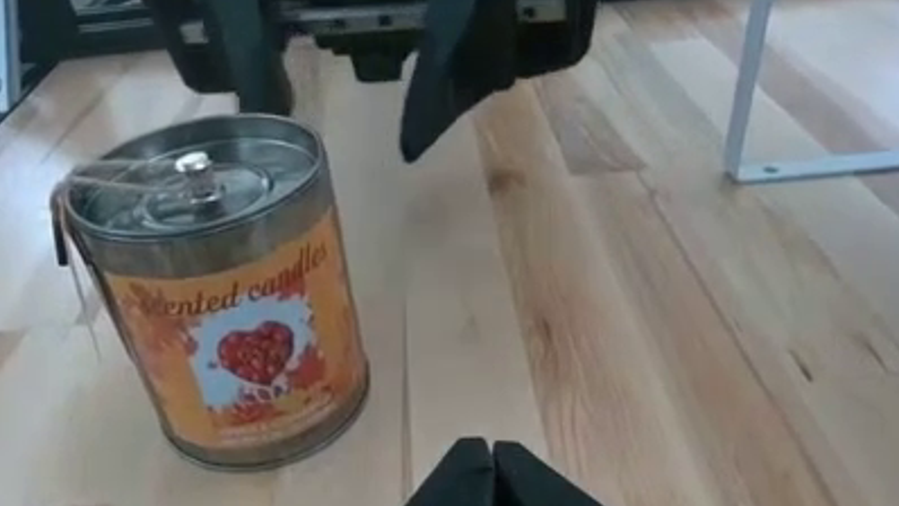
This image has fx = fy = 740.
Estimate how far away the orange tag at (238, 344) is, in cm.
22.2
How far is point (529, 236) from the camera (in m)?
0.33
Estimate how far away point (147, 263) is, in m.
0.19
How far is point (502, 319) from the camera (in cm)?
28.8
